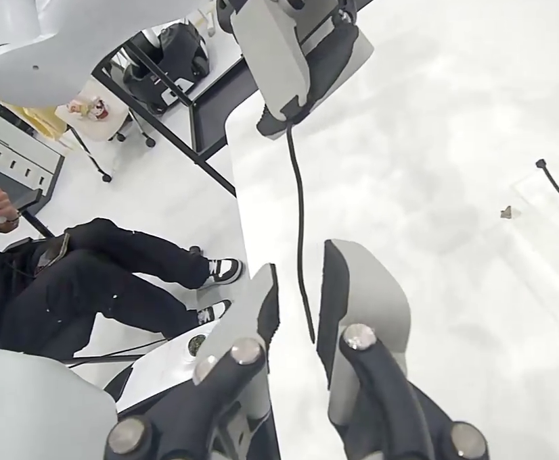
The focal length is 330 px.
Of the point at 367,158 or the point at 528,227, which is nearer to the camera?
the point at 528,227

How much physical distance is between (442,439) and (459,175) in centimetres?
26.5

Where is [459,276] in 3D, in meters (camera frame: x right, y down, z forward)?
(0.135, 0.038, 0.237)

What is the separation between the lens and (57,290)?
85.4cm

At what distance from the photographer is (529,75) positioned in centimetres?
28.4

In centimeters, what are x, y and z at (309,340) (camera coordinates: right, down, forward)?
(2.4, 10.1, 28.4)

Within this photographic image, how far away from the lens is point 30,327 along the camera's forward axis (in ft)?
2.904

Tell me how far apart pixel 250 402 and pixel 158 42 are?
2069mm

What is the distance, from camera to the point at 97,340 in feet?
4.686

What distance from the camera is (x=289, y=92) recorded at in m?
0.137

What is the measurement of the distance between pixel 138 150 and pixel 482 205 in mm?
2214

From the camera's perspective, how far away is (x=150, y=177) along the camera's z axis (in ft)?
6.135

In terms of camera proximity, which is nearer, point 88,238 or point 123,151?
point 88,238

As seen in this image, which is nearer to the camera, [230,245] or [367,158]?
[367,158]

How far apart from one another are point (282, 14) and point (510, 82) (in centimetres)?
26.7

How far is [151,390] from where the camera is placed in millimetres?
671

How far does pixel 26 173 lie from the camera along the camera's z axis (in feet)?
8.943
